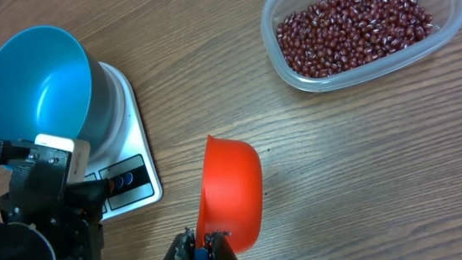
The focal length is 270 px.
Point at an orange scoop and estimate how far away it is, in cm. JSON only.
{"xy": [232, 193], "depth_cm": 12.6}
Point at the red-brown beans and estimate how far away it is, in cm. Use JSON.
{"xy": [354, 29], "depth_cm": 26.2}
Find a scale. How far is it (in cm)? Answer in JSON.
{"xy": [132, 126], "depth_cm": 35.4}
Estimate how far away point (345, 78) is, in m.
0.238
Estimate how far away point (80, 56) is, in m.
0.344
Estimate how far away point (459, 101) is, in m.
0.271
